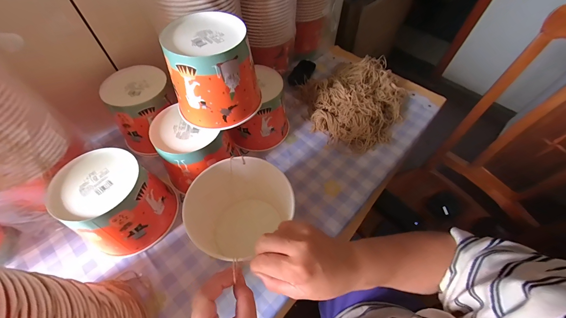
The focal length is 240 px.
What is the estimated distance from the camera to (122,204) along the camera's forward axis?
1.195ft

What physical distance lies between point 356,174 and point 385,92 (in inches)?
10.06

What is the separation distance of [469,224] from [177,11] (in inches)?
39.74

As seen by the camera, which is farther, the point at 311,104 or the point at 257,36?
the point at 311,104

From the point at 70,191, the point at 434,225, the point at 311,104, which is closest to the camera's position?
the point at 70,191

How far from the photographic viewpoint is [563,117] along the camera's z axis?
63.6cm

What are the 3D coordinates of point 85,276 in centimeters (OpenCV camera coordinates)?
(-34.7, 20.7, 41.9)

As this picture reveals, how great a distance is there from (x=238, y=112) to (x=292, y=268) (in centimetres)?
28.2

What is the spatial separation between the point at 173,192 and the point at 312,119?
36.7 cm

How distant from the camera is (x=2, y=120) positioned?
1.023ft

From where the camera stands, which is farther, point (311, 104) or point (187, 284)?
point (311, 104)

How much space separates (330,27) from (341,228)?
2.028 ft

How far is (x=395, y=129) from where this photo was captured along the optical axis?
2.045 feet

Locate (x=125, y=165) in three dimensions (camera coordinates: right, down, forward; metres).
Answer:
(-0.262, 0.011, 0.396)

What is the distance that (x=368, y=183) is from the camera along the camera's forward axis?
0.529 m

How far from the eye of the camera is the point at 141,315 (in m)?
0.379

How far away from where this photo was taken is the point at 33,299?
0.740 ft

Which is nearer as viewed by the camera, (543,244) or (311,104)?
(311,104)

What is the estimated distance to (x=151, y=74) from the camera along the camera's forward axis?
0.536 metres

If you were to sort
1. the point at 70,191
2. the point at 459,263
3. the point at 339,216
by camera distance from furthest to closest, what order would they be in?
1. the point at 339,216
2. the point at 70,191
3. the point at 459,263

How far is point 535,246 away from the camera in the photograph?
120.9cm

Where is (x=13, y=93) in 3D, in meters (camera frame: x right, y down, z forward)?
(-0.378, -0.092, 0.334)

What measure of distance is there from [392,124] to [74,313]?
681 mm
